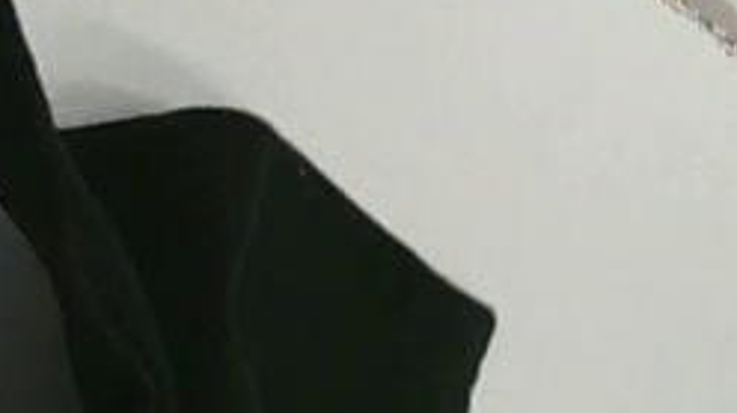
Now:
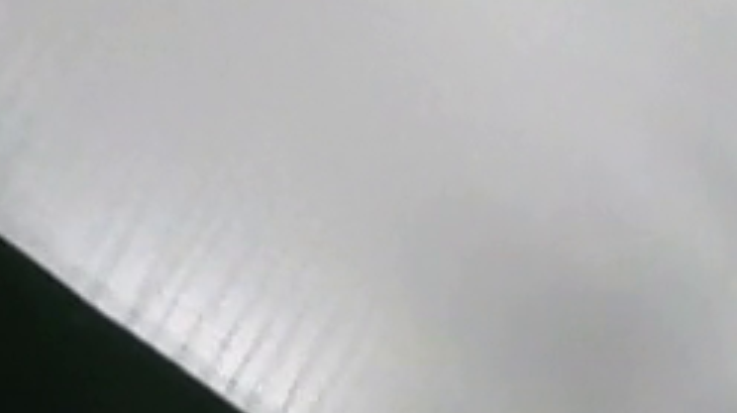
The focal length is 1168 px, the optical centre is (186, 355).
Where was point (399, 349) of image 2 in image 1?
out of view
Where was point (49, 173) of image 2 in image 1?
out of view
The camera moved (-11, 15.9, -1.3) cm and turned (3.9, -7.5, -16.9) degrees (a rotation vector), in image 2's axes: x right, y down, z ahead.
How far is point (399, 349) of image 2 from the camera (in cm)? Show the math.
Same point in image 1: out of view, so can't triangulate
Depth by eye ≈ 21.7 cm
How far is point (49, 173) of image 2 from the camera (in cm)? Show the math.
Same point in image 1: out of view, so can't triangulate
Depth by eye ≈ 18.0 cm
